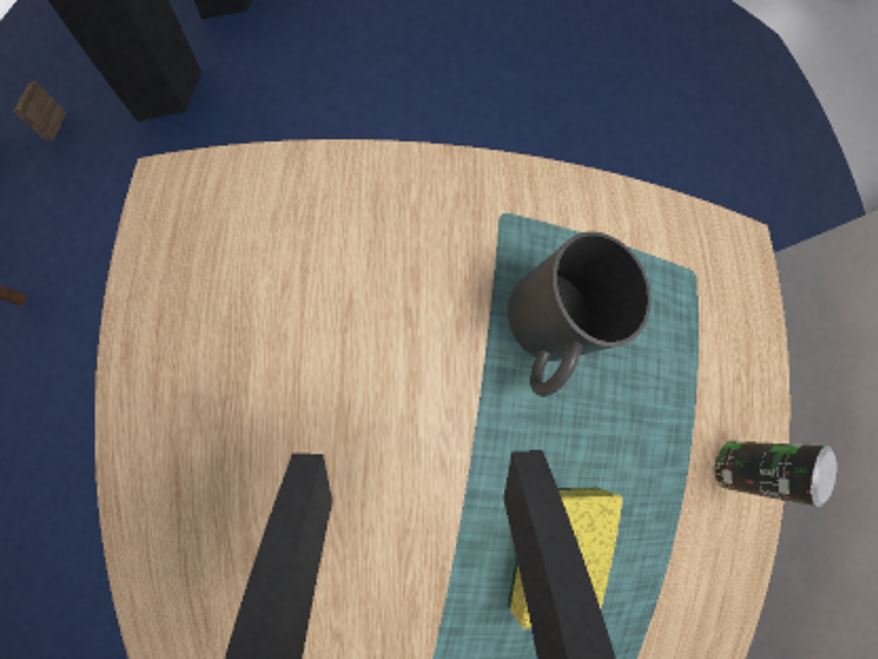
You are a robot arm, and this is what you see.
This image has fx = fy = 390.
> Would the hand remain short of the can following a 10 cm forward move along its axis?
nope
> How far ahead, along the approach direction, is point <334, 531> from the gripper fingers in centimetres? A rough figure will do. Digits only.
9
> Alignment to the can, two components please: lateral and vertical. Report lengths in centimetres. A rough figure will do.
right by 32, down by 9
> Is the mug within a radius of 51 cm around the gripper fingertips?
yep
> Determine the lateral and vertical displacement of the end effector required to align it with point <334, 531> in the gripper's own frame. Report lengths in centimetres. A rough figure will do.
left by 6, down by 15
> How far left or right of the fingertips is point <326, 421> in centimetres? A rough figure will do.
left by 7
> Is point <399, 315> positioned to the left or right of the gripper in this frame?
left
